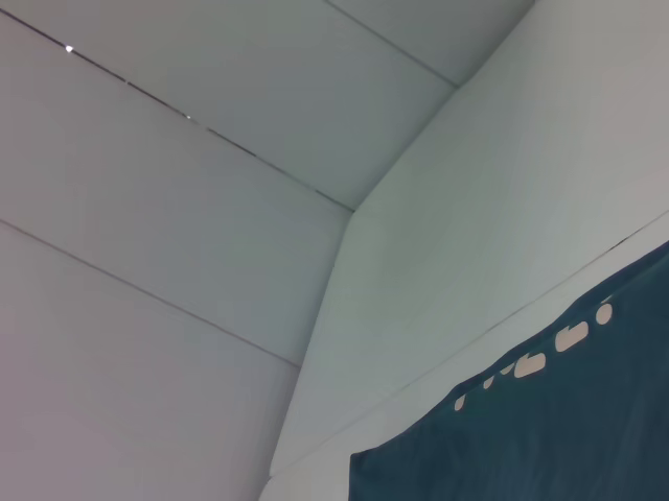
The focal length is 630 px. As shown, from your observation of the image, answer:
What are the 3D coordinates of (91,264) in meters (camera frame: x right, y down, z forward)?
(-0.409, 0.019, 1.044)

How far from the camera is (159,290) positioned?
107.4 centimetres

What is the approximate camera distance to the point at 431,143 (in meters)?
1.07

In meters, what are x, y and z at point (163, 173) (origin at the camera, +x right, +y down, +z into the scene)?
(-0.328, -0.147, 1.174)

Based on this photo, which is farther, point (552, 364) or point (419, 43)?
point (419, 43)

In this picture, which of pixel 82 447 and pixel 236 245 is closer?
pixel 82 447

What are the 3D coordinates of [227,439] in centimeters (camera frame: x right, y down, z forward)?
(-18.1, 29.8, 101.4)

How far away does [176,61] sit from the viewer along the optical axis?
3.682 feet

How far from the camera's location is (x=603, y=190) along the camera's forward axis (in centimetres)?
51.7

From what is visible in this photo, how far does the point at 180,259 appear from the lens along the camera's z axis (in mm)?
1117

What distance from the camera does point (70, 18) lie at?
109.5 cm

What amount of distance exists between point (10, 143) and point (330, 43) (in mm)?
562

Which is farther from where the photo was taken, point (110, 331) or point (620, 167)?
point (110, 331)

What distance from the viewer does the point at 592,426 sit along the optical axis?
391 mm

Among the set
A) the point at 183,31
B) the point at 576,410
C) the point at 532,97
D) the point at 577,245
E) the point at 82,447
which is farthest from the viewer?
the point at 183,31

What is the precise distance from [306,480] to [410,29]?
688mm

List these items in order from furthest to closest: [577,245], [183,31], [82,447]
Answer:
[183,31] → [82,447] → [577,245]

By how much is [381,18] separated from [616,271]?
0.68 metres

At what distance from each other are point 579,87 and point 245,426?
2.345ft

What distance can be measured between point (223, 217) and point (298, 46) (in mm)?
344

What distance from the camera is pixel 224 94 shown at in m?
1.16

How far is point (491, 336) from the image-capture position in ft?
1.84

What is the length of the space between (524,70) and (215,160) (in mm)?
631
